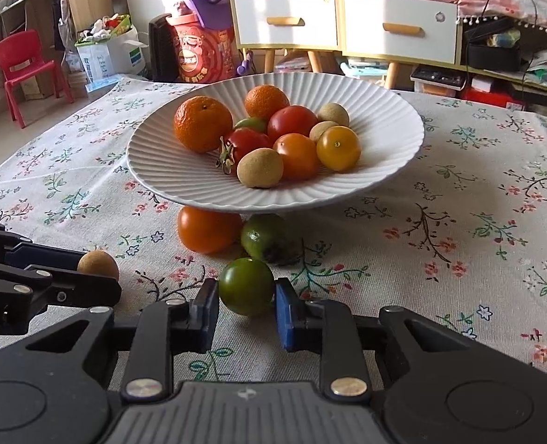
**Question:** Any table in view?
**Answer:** Yes

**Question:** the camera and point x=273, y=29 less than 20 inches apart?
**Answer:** No

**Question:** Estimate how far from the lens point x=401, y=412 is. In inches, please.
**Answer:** 1.9

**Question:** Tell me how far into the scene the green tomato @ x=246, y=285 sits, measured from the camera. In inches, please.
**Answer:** 5.4

